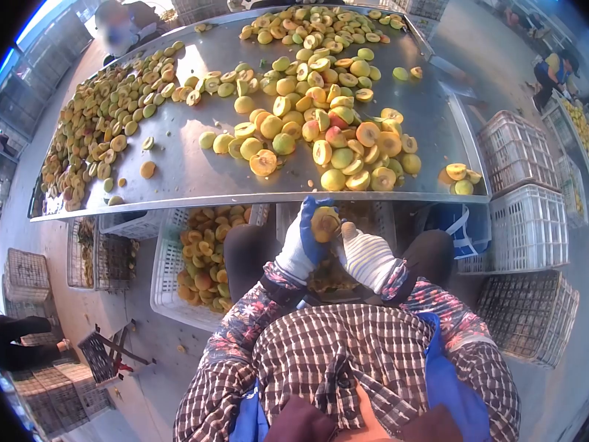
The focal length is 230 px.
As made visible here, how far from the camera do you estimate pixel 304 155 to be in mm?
585

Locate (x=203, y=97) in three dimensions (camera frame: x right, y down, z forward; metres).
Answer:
(-0.333, -0.447, 0.683)

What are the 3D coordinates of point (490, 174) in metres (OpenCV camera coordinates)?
(0.752, -0.190, 0.614)

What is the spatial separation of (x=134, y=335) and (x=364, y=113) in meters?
1.458

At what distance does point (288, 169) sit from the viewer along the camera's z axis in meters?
0.577

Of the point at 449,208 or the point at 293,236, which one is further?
the point at 449,208

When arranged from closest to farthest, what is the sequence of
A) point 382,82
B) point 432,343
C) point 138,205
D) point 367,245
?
1. point 432,343
2. point 367,245
3. point 138,205
4. point 382,82

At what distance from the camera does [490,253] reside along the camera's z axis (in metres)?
0.631

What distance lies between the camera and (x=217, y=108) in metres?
0.666

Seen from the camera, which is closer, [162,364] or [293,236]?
[293,236]

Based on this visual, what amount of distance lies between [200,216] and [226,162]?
354 millimetres

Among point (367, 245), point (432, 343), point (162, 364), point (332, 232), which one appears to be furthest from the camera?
point (162, 364)

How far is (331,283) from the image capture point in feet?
2.341

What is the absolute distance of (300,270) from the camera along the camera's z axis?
0.380 meters

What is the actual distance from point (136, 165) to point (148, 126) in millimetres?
171

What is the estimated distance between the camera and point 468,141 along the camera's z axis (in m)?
0.542

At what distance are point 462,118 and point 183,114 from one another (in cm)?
97.0

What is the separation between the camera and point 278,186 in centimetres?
56.5

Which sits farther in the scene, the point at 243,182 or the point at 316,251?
the point at 243,182

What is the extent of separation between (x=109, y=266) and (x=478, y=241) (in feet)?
5.251

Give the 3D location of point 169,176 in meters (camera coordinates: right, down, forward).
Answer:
(-0.383, -0.138, 0.606)

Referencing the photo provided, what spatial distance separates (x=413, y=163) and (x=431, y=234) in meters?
0.210

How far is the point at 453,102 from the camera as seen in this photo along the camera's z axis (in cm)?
58.0
